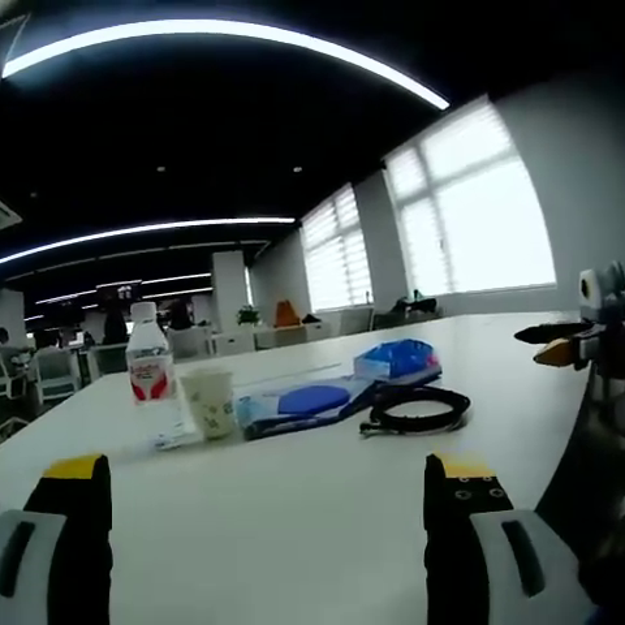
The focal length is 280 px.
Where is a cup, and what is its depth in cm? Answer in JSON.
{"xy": [207, 387], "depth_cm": 31.9}
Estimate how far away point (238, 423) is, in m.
0.360
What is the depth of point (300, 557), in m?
0.121
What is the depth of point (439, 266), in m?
2.358
